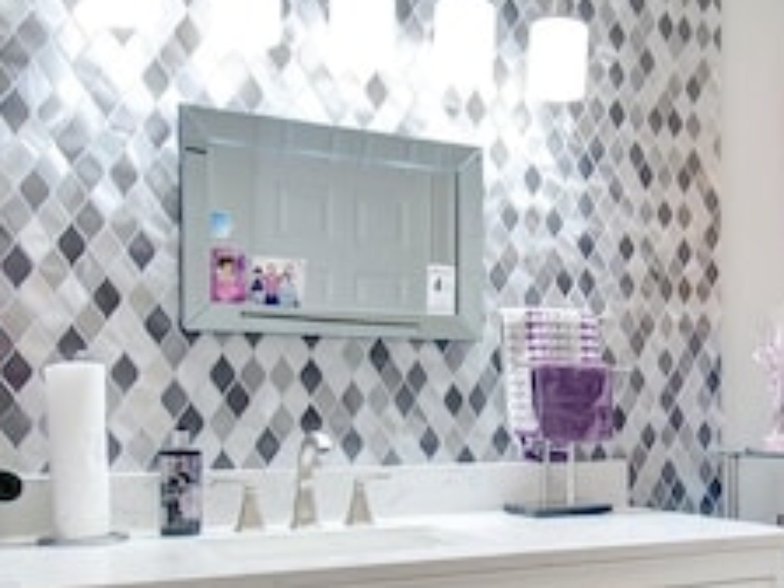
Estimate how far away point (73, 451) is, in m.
1.84
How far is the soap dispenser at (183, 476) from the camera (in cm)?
198.1
